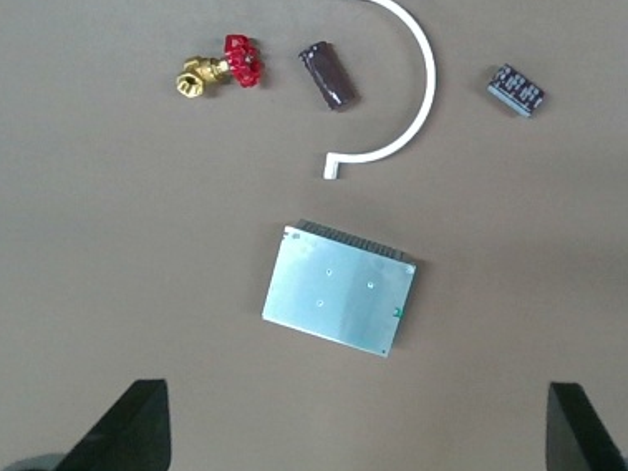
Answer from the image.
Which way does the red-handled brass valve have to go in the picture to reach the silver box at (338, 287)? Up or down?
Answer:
Down.
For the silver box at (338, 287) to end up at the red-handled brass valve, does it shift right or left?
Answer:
Left.
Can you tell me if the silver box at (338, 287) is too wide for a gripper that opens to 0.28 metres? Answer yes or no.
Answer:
No.
